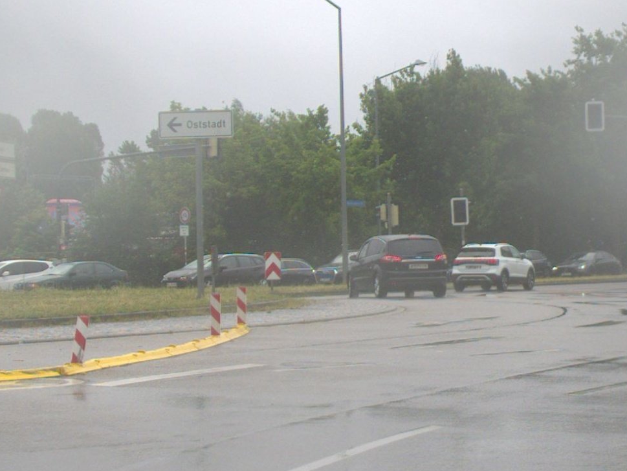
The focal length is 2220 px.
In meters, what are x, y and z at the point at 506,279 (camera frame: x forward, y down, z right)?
(71.70, 1.41, 6.25)

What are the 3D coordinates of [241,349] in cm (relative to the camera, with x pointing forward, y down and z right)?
(2644, 135, -86)

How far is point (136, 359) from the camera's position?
22586 millimetres

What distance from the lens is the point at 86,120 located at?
121ft

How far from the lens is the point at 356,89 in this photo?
121 feet

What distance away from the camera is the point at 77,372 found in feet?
69.0

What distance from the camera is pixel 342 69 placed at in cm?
3687

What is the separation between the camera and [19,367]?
887 inches

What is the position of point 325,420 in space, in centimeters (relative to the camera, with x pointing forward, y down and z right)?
(2647, 220, 15)

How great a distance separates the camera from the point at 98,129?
36.8 meters

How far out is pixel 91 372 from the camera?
2153 cm

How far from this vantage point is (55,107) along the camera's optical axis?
3679 centimetres
